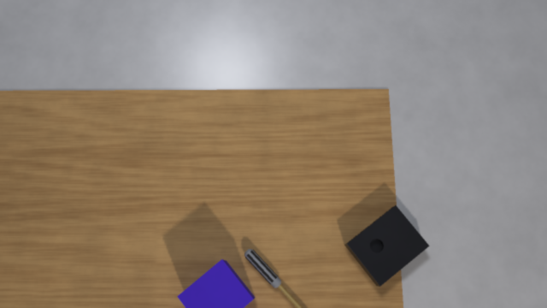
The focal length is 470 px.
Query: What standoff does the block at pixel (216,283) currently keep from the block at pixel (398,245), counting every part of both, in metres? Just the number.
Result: 0.147
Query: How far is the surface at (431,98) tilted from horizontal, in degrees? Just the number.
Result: 0
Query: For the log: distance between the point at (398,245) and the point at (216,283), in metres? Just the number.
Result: 0.255
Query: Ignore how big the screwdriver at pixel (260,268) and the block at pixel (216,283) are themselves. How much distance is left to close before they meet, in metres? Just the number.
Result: 0.024
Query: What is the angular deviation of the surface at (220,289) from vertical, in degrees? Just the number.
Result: 90
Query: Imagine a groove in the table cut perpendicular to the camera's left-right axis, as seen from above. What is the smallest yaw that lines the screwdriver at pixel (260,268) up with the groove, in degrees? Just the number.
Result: 43
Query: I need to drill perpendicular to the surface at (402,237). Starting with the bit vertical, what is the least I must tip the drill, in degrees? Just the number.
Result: 0
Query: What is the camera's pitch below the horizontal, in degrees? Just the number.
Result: 75
